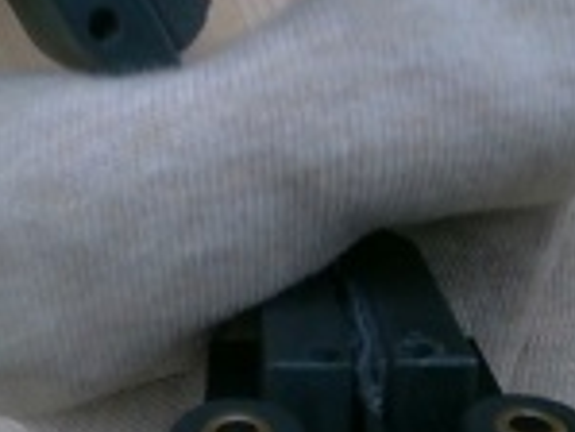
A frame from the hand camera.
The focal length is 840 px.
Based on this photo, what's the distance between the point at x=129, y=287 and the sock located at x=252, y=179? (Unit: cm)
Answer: 1.4
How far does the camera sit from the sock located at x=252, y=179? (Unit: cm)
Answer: 7.1
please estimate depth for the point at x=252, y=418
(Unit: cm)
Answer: 6.1
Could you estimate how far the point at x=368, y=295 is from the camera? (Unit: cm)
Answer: 7.4
